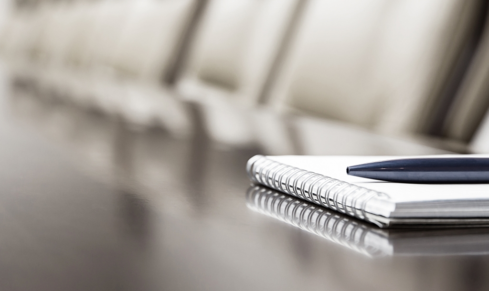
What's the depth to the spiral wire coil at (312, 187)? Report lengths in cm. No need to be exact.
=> That's 46 cm.
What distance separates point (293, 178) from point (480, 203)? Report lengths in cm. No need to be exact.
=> Somewhere around 10 cm.
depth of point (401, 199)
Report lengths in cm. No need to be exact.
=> Depth: 43 cm.
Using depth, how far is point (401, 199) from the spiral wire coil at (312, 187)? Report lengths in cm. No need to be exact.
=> It comes to 6 cm.
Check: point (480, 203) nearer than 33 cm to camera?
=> no
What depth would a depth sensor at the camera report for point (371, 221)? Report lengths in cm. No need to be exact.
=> Somewhere near 44 cm.
